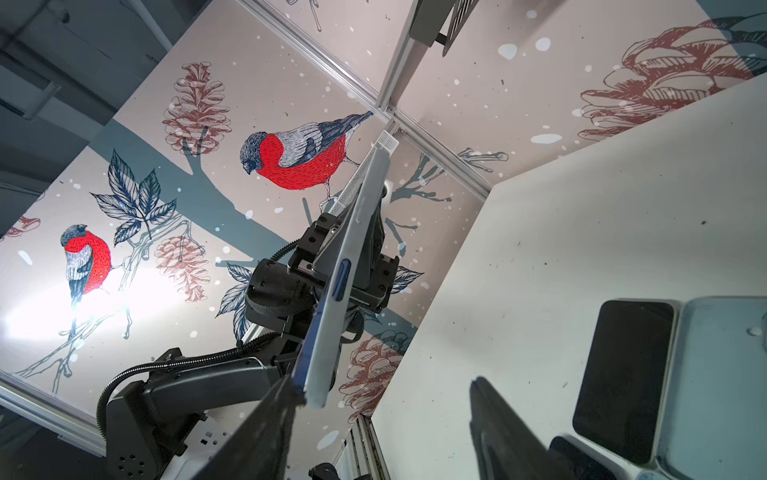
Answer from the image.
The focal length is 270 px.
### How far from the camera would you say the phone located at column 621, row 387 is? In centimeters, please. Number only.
27.1

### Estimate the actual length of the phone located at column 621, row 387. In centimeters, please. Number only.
14.5

